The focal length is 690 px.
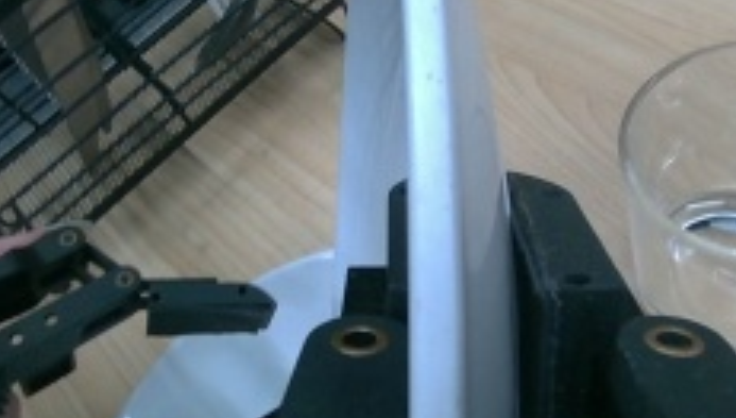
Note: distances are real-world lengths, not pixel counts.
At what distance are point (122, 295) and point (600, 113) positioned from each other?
0.207 m

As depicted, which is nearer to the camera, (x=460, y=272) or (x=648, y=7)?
(x=460, y=272)

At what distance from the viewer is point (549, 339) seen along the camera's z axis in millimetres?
76

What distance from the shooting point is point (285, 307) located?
276 millimetres

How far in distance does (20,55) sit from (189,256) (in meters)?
0.111

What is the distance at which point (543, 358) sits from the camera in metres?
0.077

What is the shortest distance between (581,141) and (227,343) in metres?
0.169

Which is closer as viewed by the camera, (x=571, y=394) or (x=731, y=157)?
(x=571, y=394)

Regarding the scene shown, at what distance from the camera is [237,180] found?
346 mm

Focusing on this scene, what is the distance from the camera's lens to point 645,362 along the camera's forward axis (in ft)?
0.222

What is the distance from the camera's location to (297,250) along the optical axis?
311 millimetres

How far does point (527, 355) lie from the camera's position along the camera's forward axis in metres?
0.081

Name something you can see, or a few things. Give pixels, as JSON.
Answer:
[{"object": "plate", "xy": [418, 122]}]

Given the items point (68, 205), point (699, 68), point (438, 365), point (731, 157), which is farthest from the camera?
point (68, 205)

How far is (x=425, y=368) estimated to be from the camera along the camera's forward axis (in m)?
0.064

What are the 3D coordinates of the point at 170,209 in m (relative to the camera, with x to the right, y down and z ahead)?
(-0.097, 0.000, 0.349)

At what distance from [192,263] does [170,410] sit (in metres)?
0.079

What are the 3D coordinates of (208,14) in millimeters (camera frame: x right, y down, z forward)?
(-96, -118, 422)
